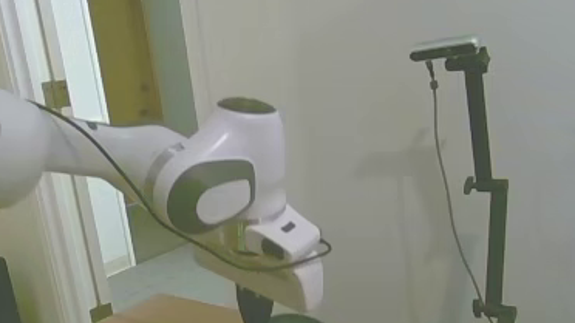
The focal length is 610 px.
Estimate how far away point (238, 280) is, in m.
0.812
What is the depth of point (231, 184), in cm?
64.8
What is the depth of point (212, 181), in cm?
63.3
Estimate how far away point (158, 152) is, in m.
0.666
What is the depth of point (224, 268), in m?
0.820
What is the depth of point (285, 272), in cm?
74.7
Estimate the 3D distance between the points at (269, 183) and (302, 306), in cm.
16.1
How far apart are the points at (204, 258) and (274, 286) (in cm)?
12.2
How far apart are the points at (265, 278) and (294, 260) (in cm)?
7.5
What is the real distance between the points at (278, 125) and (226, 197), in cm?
10.6
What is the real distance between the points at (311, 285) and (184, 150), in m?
0.227
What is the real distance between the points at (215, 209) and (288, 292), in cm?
16.8
